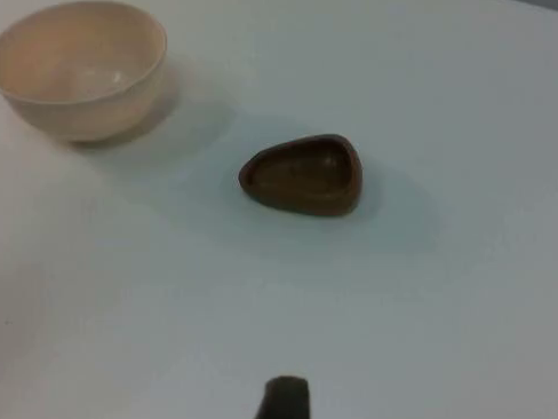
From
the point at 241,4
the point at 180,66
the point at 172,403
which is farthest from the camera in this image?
the point at 241,4

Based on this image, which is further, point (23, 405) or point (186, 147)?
point (186, 147)

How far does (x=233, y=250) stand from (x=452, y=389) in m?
0.183

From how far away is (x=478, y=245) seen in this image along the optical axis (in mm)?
509

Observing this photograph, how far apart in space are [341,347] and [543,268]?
15.9 cm

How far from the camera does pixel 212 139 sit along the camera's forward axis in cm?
60.1

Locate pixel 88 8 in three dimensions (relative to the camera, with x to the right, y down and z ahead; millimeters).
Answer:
(-168, -177, 627)

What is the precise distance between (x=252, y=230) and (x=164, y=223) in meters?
0.068

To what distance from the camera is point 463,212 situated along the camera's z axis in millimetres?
533

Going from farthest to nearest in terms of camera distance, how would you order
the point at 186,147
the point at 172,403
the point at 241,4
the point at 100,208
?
the point at 241,4, the point at 186,147, the point at 100,208, the point at 172,403

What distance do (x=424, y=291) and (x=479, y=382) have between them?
75mm

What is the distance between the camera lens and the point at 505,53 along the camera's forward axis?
0.673m

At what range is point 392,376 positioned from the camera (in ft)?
1.435

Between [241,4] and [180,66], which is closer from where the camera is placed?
[180,66]

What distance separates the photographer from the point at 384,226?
0.526 meters

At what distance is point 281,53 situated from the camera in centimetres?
68.6

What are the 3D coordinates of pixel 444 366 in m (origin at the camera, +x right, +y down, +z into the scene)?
(0.105, 0.100, 0.441)

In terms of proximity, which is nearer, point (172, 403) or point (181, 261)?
point (172, 403)

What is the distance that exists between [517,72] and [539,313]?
272 mm

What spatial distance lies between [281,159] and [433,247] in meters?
0.138

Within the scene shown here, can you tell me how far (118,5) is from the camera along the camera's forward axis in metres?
0.621

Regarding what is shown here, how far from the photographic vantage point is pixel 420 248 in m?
0.509

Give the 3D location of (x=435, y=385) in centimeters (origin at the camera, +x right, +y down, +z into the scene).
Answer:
(9.7, 11.0, 43.2)
